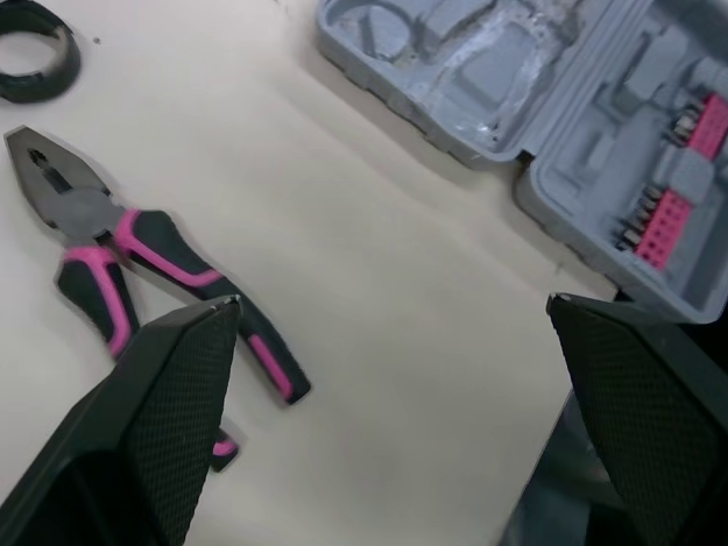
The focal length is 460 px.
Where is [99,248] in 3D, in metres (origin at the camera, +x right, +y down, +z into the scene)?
(-0.098, -0.009, 0.168)

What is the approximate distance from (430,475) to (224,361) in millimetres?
130

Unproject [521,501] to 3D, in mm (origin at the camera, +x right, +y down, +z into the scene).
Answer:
(68, 99, 198)

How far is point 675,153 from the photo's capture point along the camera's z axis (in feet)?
0.796

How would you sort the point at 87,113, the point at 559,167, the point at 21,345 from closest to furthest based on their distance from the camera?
1. the point at 21,345
2. the point at 87,113
3. the point at 559,167

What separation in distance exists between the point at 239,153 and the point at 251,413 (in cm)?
11.3

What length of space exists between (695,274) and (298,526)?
8.91 inches

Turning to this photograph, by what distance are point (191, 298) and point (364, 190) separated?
90mm

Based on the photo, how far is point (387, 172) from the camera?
218 millimetres

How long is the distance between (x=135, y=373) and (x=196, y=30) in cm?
20.5

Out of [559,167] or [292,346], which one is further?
[559,167]

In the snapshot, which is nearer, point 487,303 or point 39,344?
point 39,344

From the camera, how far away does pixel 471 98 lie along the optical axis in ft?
0.755

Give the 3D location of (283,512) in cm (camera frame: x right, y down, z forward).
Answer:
(-3.1, 9.2, 17.4)

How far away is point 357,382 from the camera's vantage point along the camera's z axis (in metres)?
0.193

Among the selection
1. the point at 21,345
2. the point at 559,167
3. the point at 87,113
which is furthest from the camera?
the point at 559,167

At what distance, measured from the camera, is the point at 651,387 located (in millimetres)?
68

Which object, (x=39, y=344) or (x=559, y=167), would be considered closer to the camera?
(x=39, y=344)

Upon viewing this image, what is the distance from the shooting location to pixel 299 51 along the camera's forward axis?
224 mm

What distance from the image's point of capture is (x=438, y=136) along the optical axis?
0.712 feet

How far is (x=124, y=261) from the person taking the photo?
179 millimetres

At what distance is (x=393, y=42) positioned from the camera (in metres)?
0.222

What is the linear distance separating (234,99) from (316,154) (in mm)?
46
